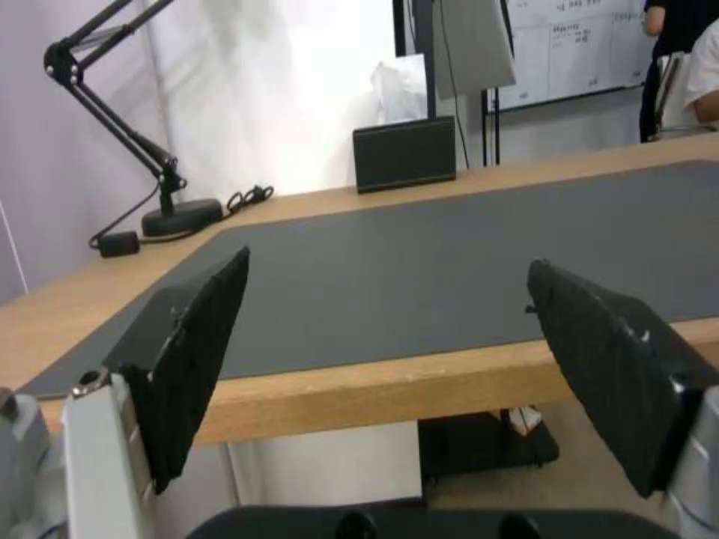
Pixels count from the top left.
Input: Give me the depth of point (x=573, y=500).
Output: Depth: 106.0 cm.
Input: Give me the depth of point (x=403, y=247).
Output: Depth: 42.7 cm.
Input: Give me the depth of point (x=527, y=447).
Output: Depth: 115.6 cm.
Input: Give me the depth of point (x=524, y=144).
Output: Depth: 299.4 cm.
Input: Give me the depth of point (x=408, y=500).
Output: Depth: 110.7 cm.
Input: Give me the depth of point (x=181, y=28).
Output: Depth: 80.2 cm.
